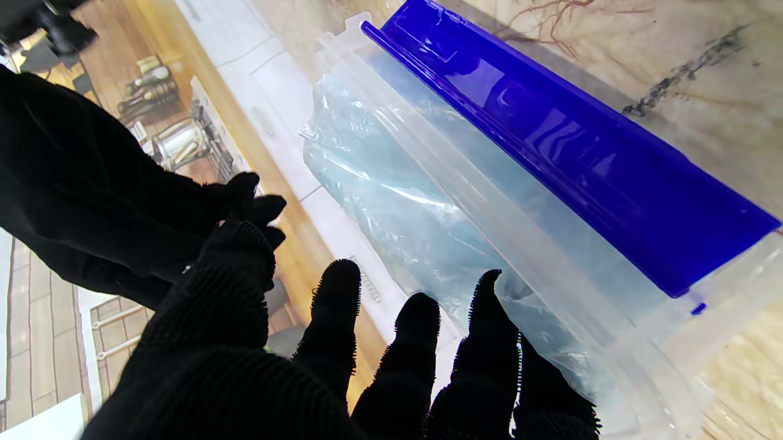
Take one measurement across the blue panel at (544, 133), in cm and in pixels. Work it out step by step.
Real span ≈ 14.4 cm
Edges: (386, 23), (728, 261)
Span in pixels = √((728 - 386)² + (261 - 23)²) = 417 px
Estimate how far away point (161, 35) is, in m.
0.659
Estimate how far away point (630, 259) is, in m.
0.086
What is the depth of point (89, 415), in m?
0.375
